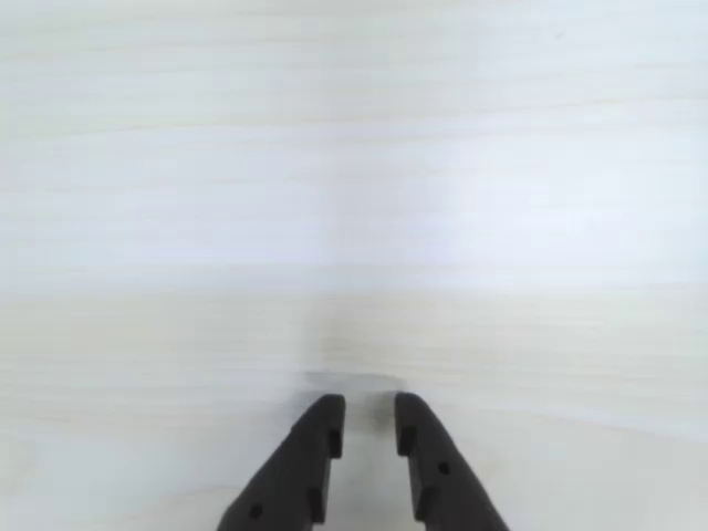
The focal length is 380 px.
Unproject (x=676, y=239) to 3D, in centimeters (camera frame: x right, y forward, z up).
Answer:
(10.4, 11.2, 1.5)

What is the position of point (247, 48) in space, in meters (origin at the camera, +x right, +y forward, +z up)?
(-0.025, 0.126, 0.079)

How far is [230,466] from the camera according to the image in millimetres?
130

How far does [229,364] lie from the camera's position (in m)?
0.129

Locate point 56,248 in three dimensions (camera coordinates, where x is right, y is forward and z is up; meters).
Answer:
(-0.093, 0.135, 0.015)

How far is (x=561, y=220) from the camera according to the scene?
0.116m

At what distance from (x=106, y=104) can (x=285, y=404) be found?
0.391 feet

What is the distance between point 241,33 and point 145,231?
2.86 inches

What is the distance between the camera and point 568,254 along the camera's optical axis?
0.116 meters

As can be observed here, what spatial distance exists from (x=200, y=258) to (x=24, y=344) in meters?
0.073

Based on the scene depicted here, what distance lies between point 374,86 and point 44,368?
0.148m

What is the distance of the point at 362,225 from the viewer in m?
0.123

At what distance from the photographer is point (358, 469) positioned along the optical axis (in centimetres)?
12.5

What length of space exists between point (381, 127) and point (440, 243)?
4.1cm

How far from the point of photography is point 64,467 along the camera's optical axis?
13.7 centimetres

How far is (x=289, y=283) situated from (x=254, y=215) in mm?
25

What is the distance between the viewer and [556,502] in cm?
11.7

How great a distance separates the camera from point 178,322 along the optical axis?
131mm
